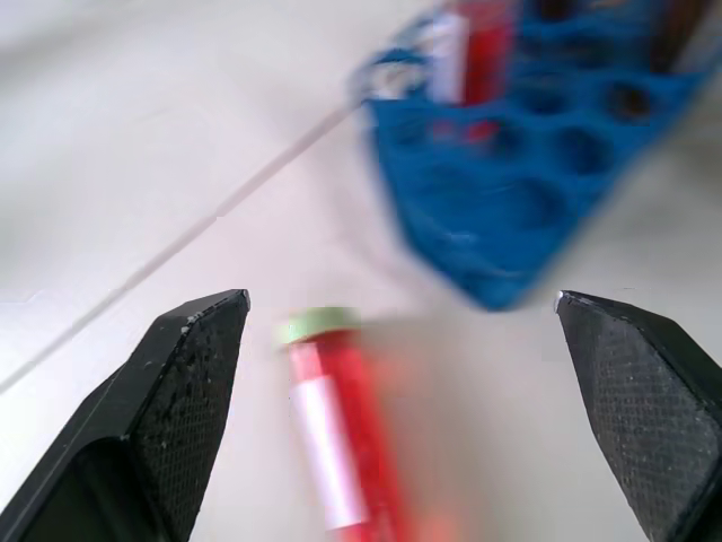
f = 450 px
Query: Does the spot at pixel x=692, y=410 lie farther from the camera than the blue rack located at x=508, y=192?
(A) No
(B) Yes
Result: (A) No
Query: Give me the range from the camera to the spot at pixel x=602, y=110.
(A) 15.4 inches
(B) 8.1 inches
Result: (B) 8.1 inches
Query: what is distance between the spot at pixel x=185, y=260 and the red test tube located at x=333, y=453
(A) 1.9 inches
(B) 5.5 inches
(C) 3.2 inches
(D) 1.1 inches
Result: (B) 5.5 inches
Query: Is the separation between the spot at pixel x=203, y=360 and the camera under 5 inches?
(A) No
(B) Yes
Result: (B) Yes
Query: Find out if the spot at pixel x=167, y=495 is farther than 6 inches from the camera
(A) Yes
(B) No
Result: (B) No
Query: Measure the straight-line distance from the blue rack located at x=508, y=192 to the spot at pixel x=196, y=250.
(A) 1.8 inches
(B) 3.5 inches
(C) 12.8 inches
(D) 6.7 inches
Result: (D) 6.7 inches
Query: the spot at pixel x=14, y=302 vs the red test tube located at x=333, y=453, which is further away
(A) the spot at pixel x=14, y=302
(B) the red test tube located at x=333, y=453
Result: (A) the spot at pixel x=14, y=302
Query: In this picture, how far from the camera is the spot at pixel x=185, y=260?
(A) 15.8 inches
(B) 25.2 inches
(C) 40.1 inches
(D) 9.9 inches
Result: (D) 9.9 inches
